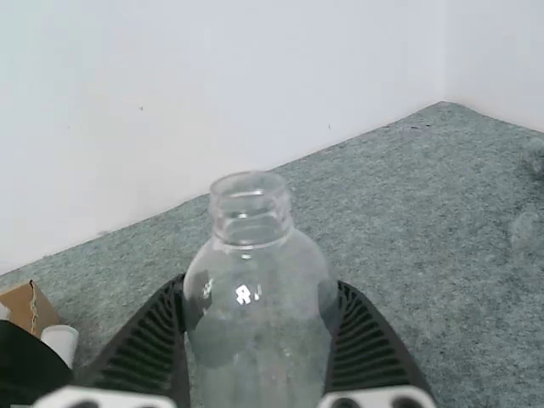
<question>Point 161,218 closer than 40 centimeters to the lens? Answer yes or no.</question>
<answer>No.</answer>
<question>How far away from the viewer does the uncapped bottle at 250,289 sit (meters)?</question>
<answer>0.10 meters.</answer>
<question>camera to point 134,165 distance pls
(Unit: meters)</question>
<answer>0.52 meters.</answer>
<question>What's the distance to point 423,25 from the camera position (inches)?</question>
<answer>24 inches.</answer>
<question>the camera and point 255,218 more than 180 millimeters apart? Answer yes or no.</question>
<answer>No.</answer>
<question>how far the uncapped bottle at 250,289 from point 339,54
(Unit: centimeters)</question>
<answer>55 centimeters.</answer>
